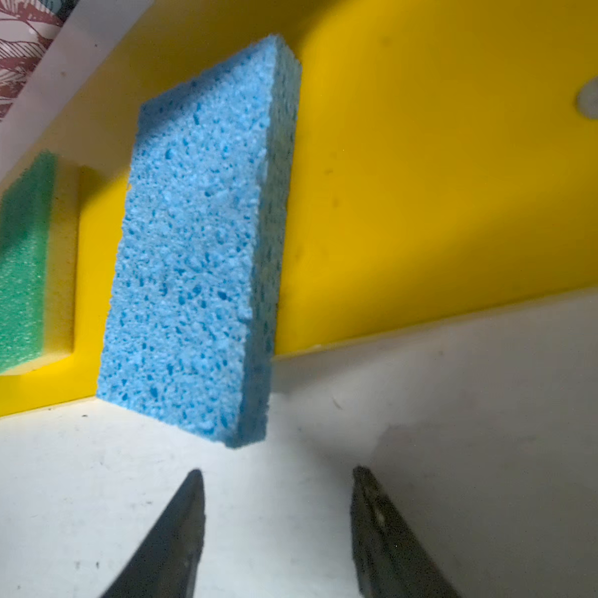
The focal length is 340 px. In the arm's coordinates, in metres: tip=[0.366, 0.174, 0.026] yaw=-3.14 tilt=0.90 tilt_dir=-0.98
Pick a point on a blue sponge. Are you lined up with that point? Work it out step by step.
Blue sponge: at (193, 314)
Going straight down, the gripper lands at: (308, 475)
Gap right in the picture ≈ -0.026 m
Gap up in the picture ≈ 0.046 m
Picture right, in the arm's axes = (cos(yaw), sin(yaw)) = (cos(-3.14), sin(-3.14)) = (-1.000, -0.002)
Picture up, in the arm's axes = (-sin(yaw), cos(yaw)) = (0.002, -1.000)
Move = gap right × picture right + gap up × picture up = -0.026 × (-1.000, -0.002) + 0.046 × (0.002, -1.000) = (0.026, -0.046) m
Goal = tip + move = (0.366, 0.174) + (0.026, -0.046) = (0.392, 0.128) m
Length of the move = √(0.026² + (-0.046)²) = 0.053 m
Lined up (within 0.02 m)? 0.053 ≥ 0.02, so no
